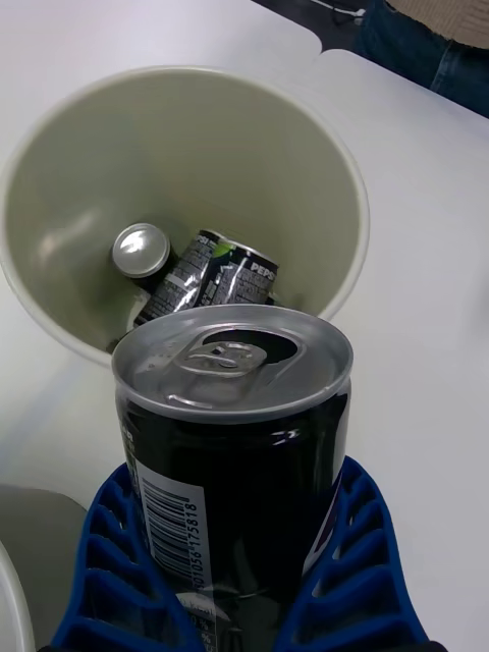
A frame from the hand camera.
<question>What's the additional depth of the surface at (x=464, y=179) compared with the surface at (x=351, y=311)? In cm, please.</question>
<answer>7.5</answer>
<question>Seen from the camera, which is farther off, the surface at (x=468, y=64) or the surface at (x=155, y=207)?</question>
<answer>surface at (x=468, y=64)</answer>
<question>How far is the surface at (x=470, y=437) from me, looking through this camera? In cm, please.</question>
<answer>41.5</answer>
